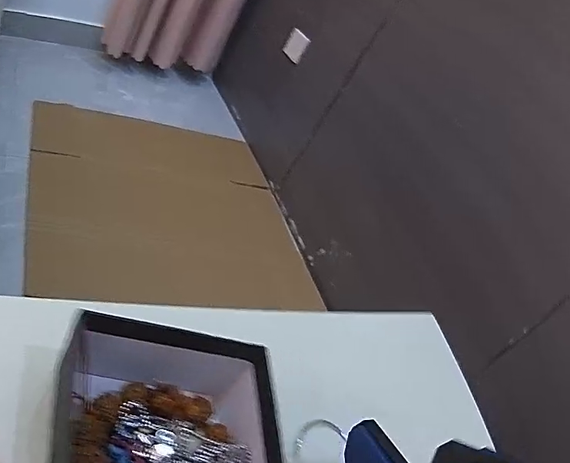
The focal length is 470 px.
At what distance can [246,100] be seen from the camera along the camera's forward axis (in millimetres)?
1589

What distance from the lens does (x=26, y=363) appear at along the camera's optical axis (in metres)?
0.227

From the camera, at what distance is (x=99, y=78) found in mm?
1417

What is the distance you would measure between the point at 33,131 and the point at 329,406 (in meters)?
1.063

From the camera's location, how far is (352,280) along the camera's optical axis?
3.603 feet

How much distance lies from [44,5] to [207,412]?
5.358ft

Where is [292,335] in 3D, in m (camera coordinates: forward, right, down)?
(0.362, 0.007, 0.080)

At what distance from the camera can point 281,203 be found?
53.50 inches

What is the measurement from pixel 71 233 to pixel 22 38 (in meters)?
0.982

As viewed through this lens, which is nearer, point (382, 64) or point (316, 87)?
point (382, 64)

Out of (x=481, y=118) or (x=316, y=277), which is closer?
(x=481, y=118)

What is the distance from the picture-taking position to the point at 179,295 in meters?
0.937

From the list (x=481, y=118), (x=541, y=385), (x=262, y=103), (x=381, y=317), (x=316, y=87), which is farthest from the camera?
(x=262, y=103)

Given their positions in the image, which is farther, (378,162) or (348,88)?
(348,88)

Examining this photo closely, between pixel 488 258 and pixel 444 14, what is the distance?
536 mm

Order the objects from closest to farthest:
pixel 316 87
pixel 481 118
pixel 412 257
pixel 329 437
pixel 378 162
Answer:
pixel 329 437
pixel 481 118
pixel 412 257
pixel 378 162
pixel 316 87

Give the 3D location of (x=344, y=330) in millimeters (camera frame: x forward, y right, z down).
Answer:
(400, 53, 83)

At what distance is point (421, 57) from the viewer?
999 mm

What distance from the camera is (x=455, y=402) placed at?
41.7 centimetres

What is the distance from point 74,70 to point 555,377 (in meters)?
1.536

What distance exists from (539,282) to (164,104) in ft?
4.011

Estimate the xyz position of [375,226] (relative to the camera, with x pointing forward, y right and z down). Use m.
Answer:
(1.066, 0.207, -0.014)

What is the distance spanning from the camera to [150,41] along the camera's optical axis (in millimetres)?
1495
